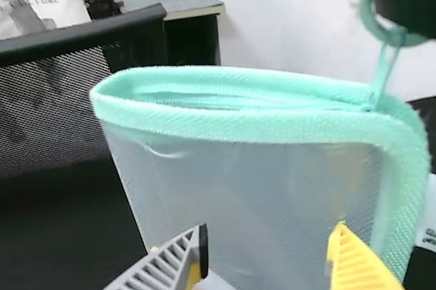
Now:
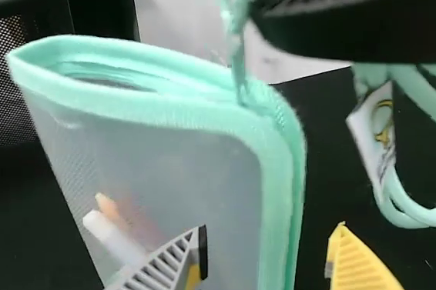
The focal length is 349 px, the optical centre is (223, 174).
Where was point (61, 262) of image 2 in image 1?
hidden
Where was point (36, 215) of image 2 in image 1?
[121, 229]
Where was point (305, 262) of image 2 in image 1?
out of view
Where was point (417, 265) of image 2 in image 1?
out of view
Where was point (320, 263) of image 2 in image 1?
out of view
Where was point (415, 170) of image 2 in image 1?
out of view
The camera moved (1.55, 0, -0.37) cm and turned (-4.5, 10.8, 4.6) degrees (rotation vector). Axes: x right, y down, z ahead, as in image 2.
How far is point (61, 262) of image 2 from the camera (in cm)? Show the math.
Same point in image 1: hidden, so can't triangulate
Estimated depth ≈ 31.8 cm
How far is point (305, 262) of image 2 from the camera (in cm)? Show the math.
Same point in image 1: out of view, so can't triangulate
Estimated depth ≈ 31.9 cm
